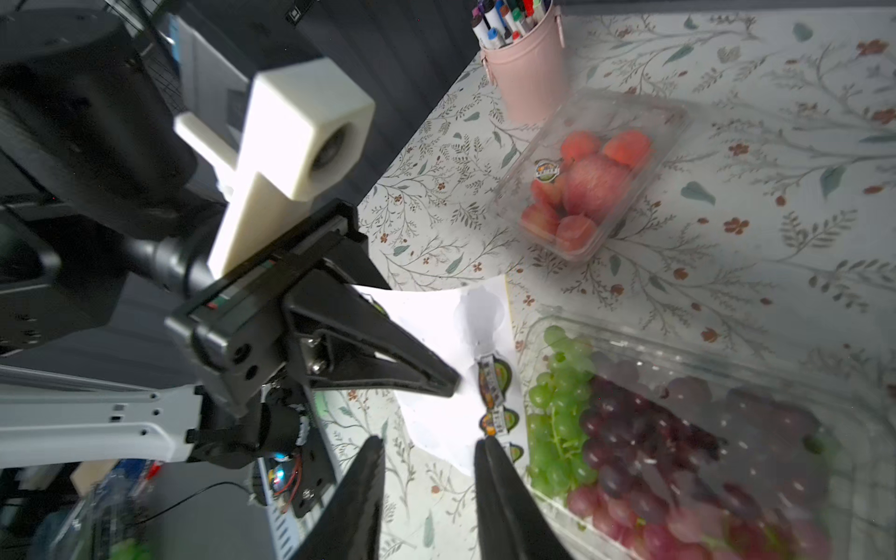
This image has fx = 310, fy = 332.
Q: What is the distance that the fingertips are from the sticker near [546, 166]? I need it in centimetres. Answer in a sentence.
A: Measured at the fingertips, my distance to the sticker near [546, 166] is 30.9 cm.
